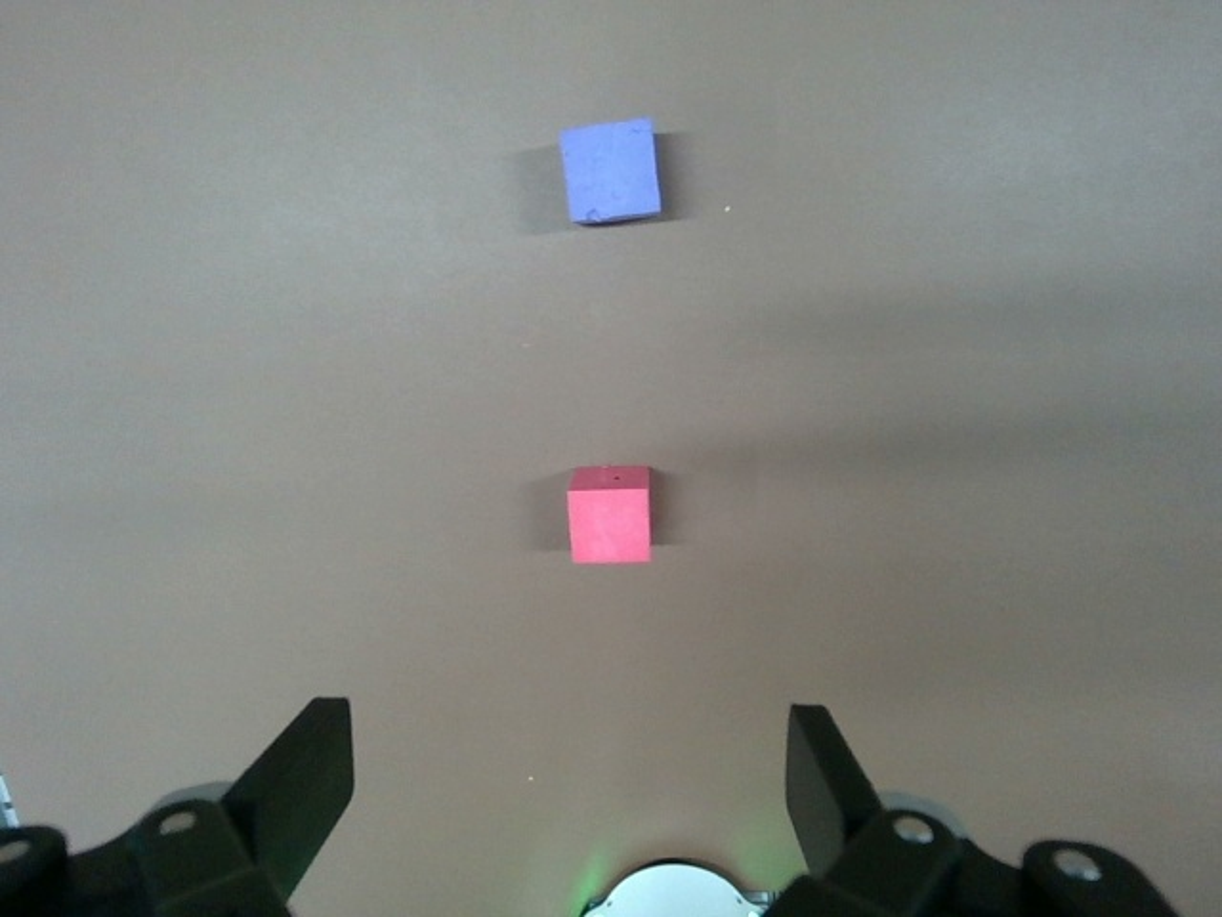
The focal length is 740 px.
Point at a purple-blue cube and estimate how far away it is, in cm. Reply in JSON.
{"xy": [611, 172], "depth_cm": 48.7}
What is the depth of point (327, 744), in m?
0.138
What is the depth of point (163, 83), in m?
0.538
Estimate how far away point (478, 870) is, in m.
0.731
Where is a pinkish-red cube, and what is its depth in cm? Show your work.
Location: (608, 518)
Endpoints: (610, 467), (610, 562)
Size in the image = 562 - 467 = 95 px
Actual size ≈ 7.6 cm
Depth = focal length × actual size / size in the image = 740 × 7.6 / 95 = 59.2 cm
